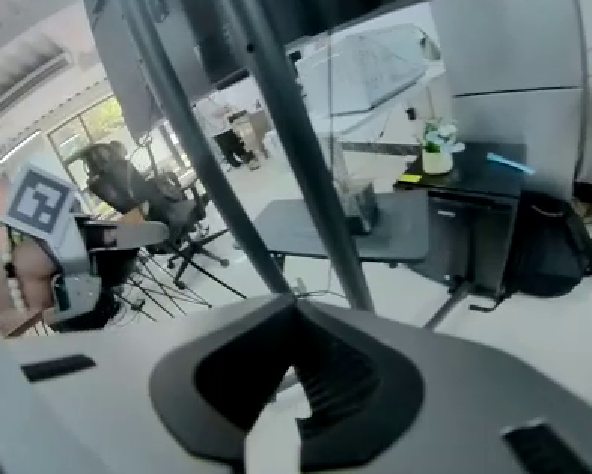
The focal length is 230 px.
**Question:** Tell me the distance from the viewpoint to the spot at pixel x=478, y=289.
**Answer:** about 80.8 centimetres

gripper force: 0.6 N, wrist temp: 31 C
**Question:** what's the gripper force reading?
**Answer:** 0.6 N

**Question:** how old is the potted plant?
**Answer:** Can't tell the plant's age from a photo.

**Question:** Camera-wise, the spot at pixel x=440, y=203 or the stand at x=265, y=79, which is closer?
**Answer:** the stand at x=265, y=79

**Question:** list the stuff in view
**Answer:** Gripper, dark poles, low table, black cabinet, potted plant, black bag, office chairs, a square black-and-white marker, windows and a pale floor.

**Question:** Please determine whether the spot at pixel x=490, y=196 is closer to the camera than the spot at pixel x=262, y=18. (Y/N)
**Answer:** N

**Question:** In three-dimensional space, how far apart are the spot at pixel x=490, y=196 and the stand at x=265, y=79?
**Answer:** about 70.1 centimetres

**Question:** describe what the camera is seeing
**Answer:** A tilted wide-angle view of a bright office-like room, with a grey and black gripper in front, dark poles, a low dark table, a black cabinet with a potted plant, and office chairs on the left.

